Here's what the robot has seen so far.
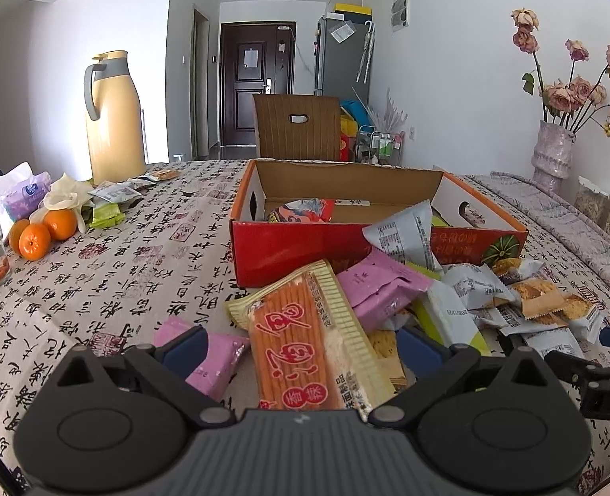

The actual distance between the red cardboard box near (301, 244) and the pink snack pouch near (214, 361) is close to 5 in.
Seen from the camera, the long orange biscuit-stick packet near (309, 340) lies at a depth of 7 in.
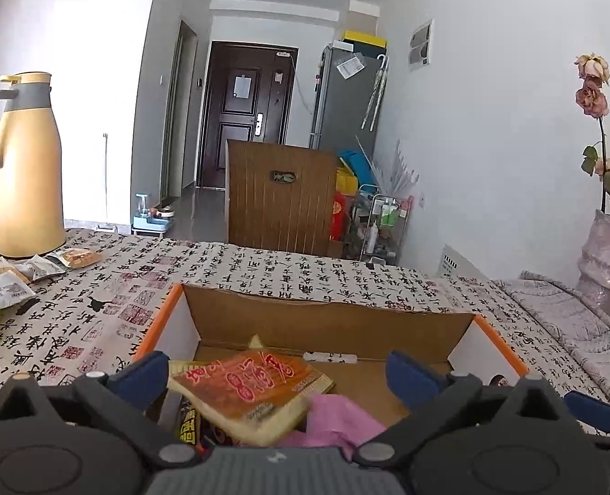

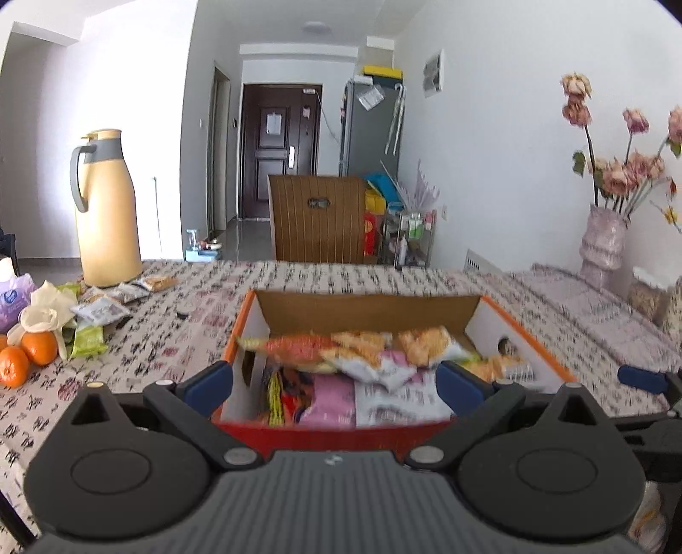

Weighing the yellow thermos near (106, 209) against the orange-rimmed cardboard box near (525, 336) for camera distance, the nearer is the orange-rimmed cardboard box.
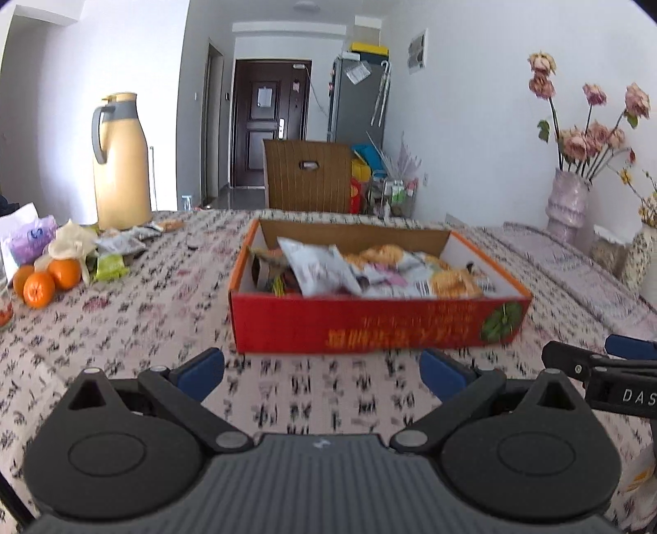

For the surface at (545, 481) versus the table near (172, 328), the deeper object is the table near (172, 328).
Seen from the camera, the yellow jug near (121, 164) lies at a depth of 20 in.
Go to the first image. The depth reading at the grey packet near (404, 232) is 9 in.
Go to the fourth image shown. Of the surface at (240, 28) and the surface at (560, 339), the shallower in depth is the surface at (560, 339).
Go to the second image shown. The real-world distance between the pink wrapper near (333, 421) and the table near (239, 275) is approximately 13 in.
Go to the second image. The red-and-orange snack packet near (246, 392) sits 8 in from the camera.
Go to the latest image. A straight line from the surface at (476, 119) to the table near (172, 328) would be 63 in long.
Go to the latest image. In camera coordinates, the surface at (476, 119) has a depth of 50 in.
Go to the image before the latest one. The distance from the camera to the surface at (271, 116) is 163 in.
